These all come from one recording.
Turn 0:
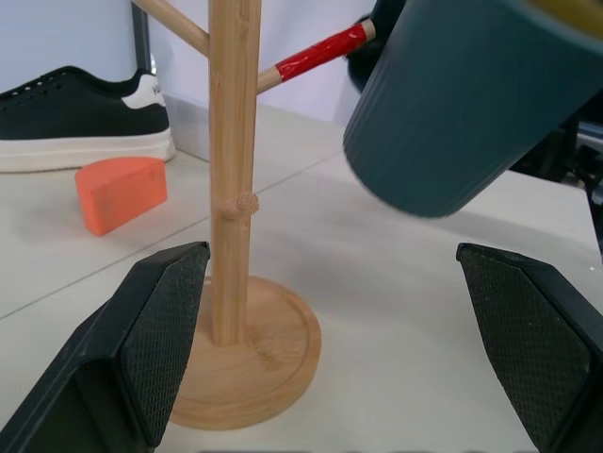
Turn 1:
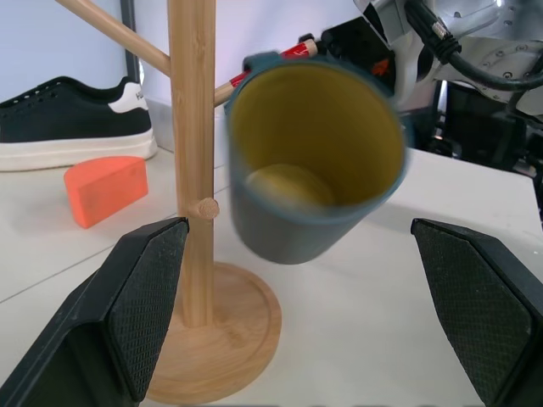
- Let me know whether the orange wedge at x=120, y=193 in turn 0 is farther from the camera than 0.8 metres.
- no
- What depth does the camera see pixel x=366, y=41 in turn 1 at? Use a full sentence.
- The camera sees pixel x=366, y=41 in turn 1 at a depth of 0.208 metres.
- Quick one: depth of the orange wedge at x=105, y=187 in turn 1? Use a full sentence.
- The range from the camera to the orange wedge at x=105, y=187 in turn 1 is 0.361 metres.
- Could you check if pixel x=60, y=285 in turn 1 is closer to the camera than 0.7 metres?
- yes
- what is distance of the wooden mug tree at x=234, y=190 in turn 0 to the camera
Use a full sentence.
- The wooden mug tree at x=234, y=190 in turn 0 sits 0.182 metres from the camera.
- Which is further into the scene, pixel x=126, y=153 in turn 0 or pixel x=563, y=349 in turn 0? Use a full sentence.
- From the camera's viewpoint, the farther of pixel x=126, y=153 in turn 0 and pixel x=563, y=349 in turn 0 is pixel x=126, y=153 in turn 0.
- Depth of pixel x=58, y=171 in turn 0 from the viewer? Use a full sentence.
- Seen from the camera, pixel x=58, y=171 in turn 0 lies at a depth of 0.445 metres.
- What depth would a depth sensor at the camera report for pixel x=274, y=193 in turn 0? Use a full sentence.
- The distance between the camera and pixel x=274, y=193 in turn 0 comes out to 0.461 metres.
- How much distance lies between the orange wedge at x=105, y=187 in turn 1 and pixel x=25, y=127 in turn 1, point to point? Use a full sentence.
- The straight-line distance between the orange wedge at x=105, y=187 in turn 1 and pixel x=25, y=127 in turn 1 is 0.171 metres.
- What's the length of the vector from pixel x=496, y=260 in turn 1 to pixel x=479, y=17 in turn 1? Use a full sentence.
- The estimated distance from pixel x=479, y=17 in turn 1 to pixel x=496, y=260 in turn 1 is 0.219 metres.
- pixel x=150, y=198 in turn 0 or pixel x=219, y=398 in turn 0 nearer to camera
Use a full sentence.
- Weighing pixel x=150, y=198 in turn 0 against pixel x=219, y=398 in turn 0 for camera distance, the nearer is pixel x=219, y=398 in turn 0.
